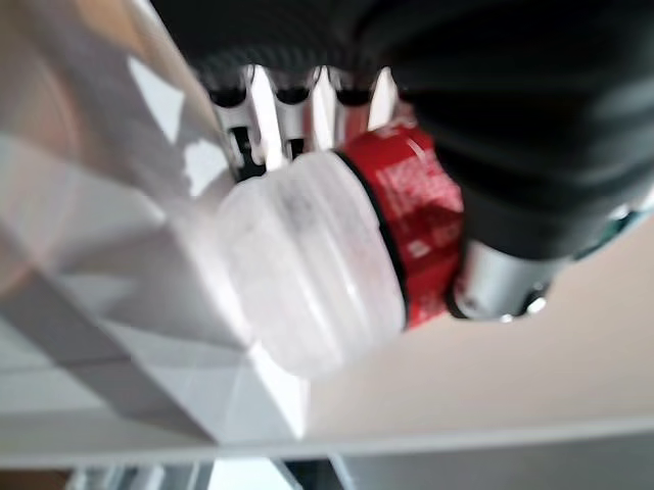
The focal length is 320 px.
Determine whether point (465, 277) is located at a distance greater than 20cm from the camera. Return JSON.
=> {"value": false}
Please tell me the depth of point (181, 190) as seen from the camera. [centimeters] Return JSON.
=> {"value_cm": 11.6}
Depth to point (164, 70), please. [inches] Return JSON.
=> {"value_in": 4.5}
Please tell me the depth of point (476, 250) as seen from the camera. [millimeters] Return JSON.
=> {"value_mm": 74}
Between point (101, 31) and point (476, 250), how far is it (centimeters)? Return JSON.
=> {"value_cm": 12.2}
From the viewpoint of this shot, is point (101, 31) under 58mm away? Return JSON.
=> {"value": false}
